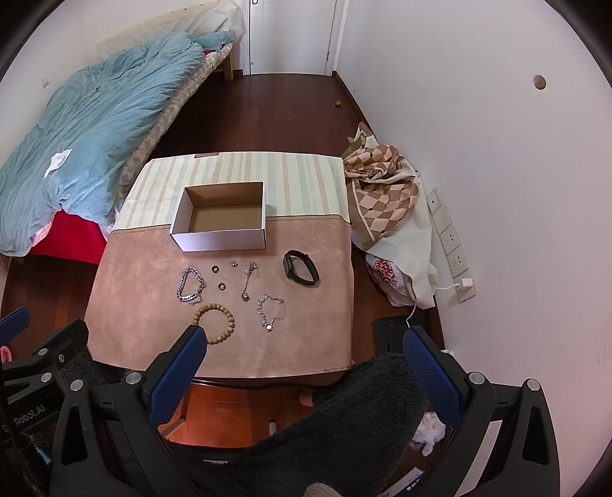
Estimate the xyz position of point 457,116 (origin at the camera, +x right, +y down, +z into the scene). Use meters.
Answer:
(0.533, -0.500, 0.576)

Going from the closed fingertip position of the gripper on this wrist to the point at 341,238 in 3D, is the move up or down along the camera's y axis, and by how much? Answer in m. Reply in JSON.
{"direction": "up", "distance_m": 0.082}

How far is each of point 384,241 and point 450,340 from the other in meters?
0.460

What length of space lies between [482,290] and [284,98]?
1891 mm

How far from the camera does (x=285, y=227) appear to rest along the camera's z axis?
49.1 cm

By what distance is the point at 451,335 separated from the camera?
0.715 metres

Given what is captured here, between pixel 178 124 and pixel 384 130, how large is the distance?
1437 millimetres

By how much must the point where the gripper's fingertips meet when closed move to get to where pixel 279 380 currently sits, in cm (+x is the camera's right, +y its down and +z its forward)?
(-4.3, 16.6, 23.1)

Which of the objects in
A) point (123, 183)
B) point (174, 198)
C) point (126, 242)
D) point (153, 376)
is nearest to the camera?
point (153, 376)

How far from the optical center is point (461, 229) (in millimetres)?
670

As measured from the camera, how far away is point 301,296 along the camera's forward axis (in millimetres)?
428

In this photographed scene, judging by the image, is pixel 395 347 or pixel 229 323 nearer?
pixel 229 323

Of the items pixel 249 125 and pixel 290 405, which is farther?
pixel 249 125

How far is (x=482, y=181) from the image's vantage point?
0.542 m

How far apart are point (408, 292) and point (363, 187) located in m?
0.480

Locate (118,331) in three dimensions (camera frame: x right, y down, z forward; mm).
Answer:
(-375, 145, 352)

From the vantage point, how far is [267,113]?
146.3cm

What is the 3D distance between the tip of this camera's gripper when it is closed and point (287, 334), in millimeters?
283

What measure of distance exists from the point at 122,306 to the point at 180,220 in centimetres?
22.3

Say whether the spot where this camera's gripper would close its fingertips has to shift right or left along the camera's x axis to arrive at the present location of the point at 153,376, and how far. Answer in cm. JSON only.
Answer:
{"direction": "left", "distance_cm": 5.5}

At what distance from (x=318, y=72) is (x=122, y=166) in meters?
2.315

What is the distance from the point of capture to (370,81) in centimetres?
119.5

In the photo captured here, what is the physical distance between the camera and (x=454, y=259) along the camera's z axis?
71.0 centimetres

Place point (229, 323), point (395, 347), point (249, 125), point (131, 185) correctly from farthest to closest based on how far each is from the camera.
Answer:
point (249, 125), point (395, 347), point (131, 185), point (229, 323)

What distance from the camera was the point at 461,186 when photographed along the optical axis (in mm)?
641

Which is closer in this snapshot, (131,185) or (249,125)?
(131,185)

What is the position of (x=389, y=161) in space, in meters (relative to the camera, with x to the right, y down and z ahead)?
(0.362, -0.415, 0.891)
